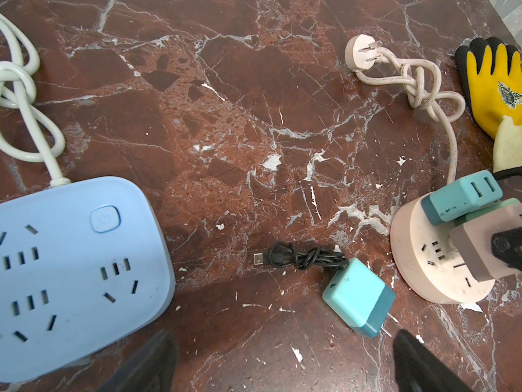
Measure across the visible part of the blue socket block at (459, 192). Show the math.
Physical size ~ 2.7 cm
Endpoints: (454, 181), (468, 212)
Size in the image = sqrt((468 - 454)**2 + (212 - 181)**2) = 34 px
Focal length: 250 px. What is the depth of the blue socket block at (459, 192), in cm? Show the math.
Distance from the camera = focal length * physical size / size in the image = 250 * 2.7 / 34 = 19.9 cm
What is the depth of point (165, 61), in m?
0.244
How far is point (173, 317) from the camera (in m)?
0.177
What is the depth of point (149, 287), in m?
0.152
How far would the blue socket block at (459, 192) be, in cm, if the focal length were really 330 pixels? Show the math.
Distance from the camera = focal length * physical size / size in the image = 330 * 2.7 / 34 = 26.2 cm
